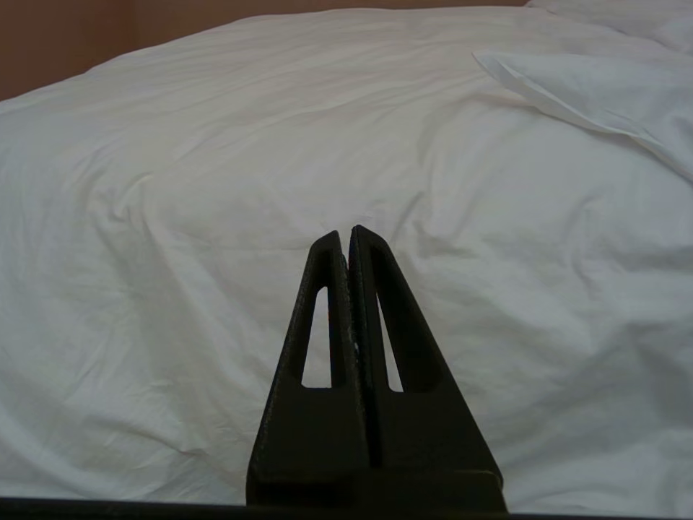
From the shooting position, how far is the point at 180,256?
0.455 metres

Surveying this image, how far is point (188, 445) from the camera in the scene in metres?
0.446

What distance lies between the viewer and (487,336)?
1.421 feet

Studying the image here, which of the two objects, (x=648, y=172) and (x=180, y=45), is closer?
(x=648, y=172)

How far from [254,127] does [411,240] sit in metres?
0.258

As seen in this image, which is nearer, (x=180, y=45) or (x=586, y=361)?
(x=586, y=361)

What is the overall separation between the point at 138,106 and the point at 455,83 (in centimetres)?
47.1

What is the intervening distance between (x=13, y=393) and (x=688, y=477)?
0.655 meters

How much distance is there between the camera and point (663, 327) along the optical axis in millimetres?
429

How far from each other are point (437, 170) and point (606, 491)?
34.7 cm

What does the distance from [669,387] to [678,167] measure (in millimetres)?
205

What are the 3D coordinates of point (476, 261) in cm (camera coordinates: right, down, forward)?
(11.7, 0.2, 43.5)

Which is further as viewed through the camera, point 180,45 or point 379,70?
point 180,45

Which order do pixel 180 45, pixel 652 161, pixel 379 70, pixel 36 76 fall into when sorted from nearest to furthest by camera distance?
1. pixel 652 161
2. pixel 379 70
3. pixel 180 45
4. pixel 36 76

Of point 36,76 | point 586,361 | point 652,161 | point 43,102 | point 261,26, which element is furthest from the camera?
point 36,76

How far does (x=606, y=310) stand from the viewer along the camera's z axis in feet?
1.407

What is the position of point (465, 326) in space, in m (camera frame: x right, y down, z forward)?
(0.108, 0.060, 0.433)

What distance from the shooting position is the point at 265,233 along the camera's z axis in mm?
457

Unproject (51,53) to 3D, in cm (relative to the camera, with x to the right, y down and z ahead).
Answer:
(-127.4, -89.8, 190.4)

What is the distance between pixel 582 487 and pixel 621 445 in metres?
0.055

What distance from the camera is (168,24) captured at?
102.37 inches

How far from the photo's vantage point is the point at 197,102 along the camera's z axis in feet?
2.186

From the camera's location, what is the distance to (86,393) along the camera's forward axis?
1.467ft
